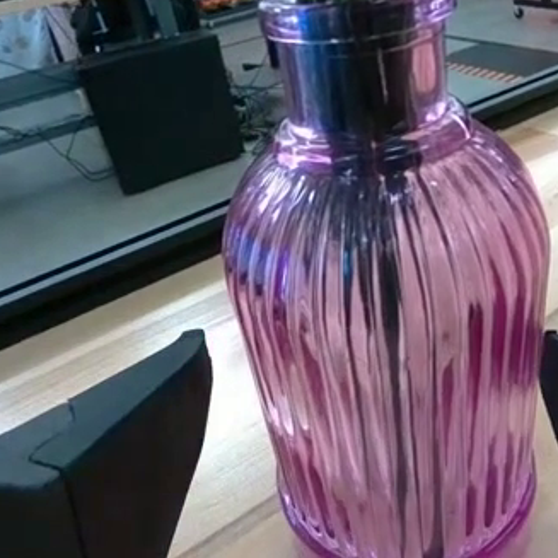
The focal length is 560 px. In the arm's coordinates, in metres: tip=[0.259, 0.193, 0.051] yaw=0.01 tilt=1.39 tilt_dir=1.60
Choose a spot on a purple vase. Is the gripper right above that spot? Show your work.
Purple vase: pixel (388, 243)
Spot straight below the gripper: (378, 356)
Error right in the image ≈ 0.003 m
Error up in the image ≈ -0.005 m, ignoring height (the point only appears above the landing spot because of the viewpoint)
Image right, in the arm's axes = (cos(yaw), sin(yaw)) = (cos(0.01), sin(0.01)) = (1.000, 0.010)
Image up, in the arm's axes = (-sin(yaw), cos(yaw)) = (-0.010, 1.000)
Move = error right × image right + error up × image up = 0.003 × (1.000, 0.010) + (-0.005) × (-0.010, 1.000) = (0.003, -0.005) m
Target = tip + move = (0.259, 0.193) + (0.003, -0.005) = (0.262, 0.188) m
Length of the move = √(0.003² + (-0.005)²) = 0.006 m
Lined up (within 0.02 m)? 0.006 < 0.02, so yes
